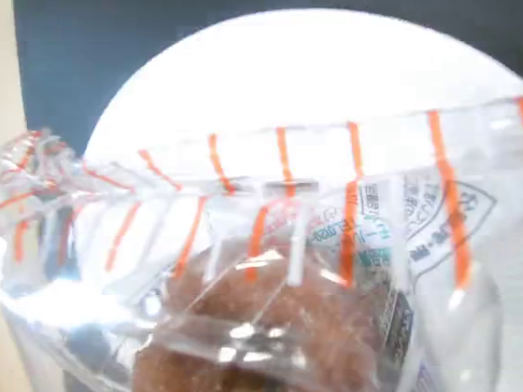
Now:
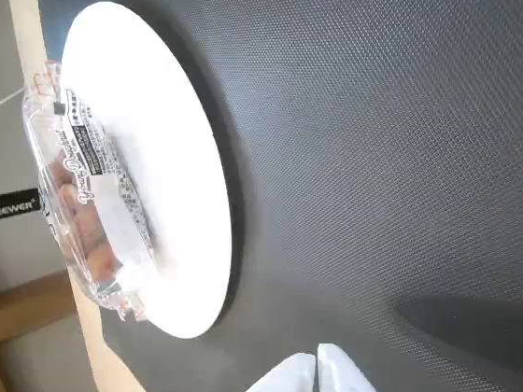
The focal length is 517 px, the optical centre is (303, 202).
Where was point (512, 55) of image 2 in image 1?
out of view
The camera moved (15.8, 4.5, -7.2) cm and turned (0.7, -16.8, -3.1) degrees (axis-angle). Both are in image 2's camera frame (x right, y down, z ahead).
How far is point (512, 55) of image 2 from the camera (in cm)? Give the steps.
Same point in image 1: out of view, so can't triangulate
Depth ≈ 10.0 cm
